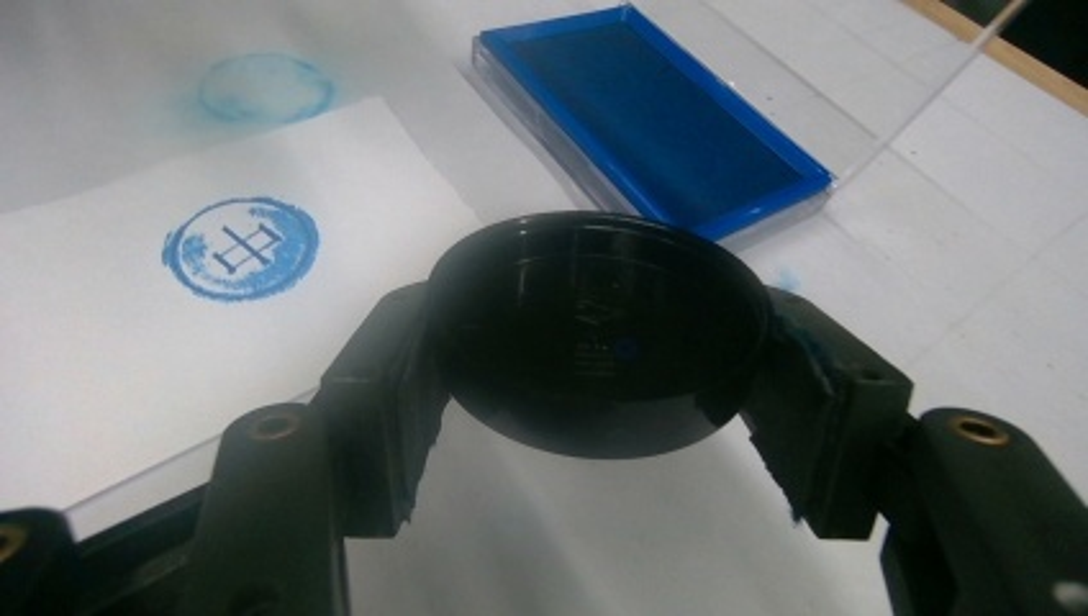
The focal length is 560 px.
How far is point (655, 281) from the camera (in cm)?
9.6
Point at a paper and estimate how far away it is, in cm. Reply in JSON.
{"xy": [170, 332], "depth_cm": 15.3}
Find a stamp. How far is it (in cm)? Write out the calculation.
Position in the image: (239, 252)
Endpoints: (165, 250), (316, 250)
Size in the image = 316 - 165 = 151 px
Real size: about 4.4 cm
Depth = focal length * real size / size in the image = 560 * 4.4 / 151 = 16.3 cm
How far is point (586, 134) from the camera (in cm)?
20.9
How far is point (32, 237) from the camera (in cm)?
16.2
